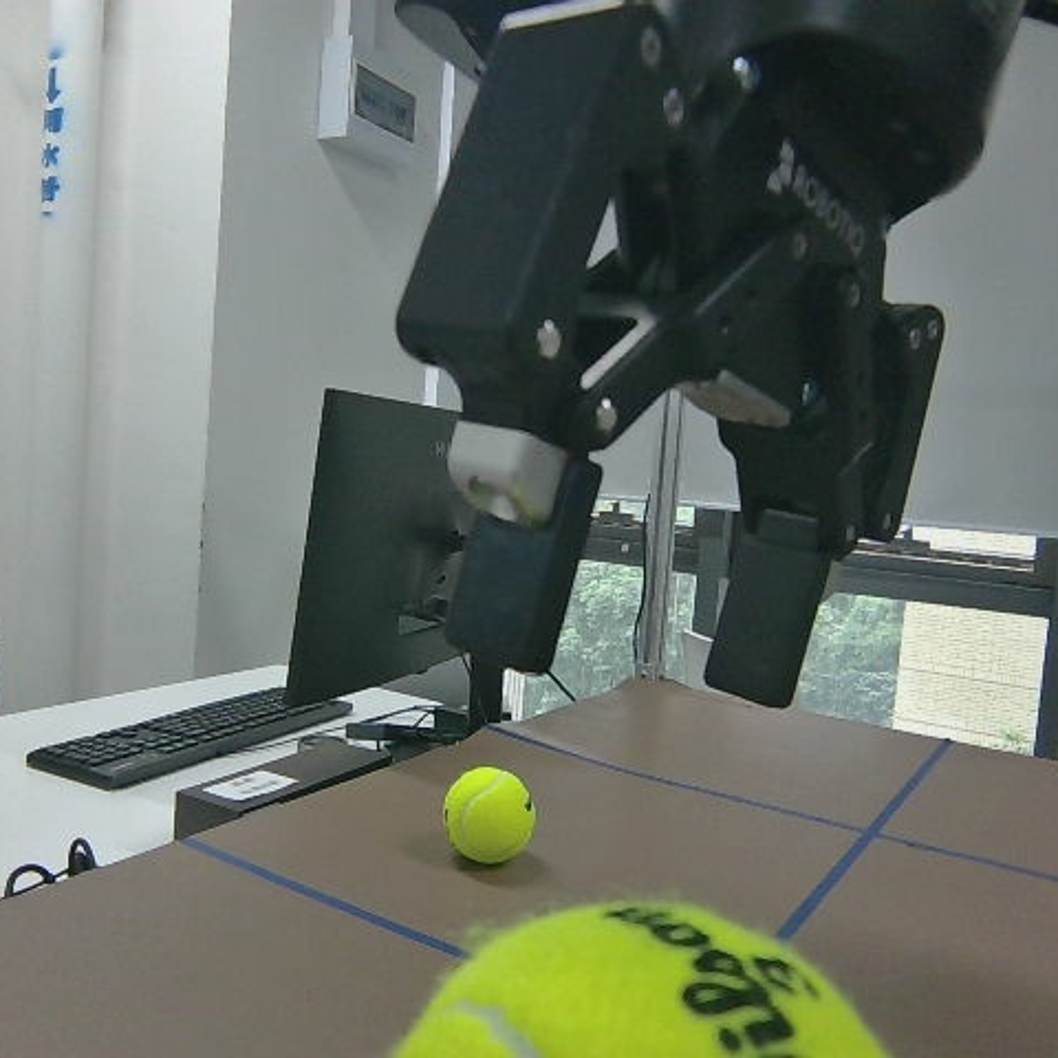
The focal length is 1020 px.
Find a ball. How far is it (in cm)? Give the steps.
Location: (488, 814)
Opposite edges: (489, 768), (489, 862)
Span in the image = 862 - 768 = 94 px
True span: about 6.6 cm
Distance = focal length * true span / span in the image = 1020 * 6.6 / 94 = 71.6 cm
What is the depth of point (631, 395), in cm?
18.1
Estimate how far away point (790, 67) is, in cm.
18.8
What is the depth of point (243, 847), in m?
0.735
